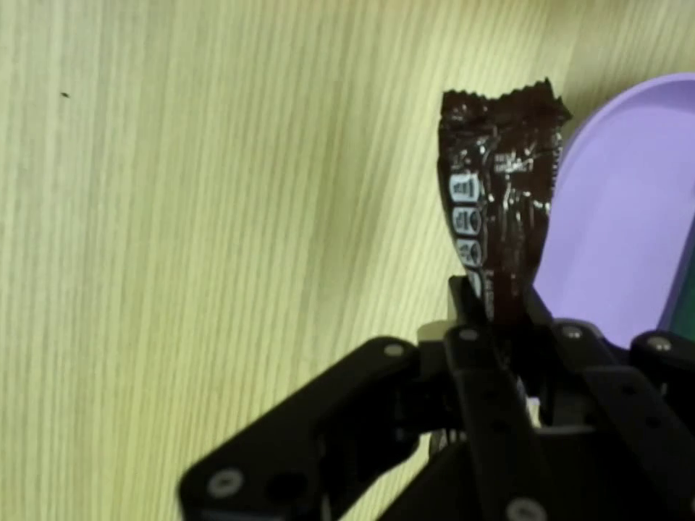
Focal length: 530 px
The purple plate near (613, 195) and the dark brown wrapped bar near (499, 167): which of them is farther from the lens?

the purple plate

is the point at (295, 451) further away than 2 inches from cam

yes

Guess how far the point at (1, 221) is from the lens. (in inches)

~10.1 inches

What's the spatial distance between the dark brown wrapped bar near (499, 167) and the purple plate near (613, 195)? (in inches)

~6.9 inches

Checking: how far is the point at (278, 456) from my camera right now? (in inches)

~3.6 inches

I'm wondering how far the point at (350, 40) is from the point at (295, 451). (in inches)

~8.0 inches

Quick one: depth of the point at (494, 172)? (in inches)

~5.0 inches

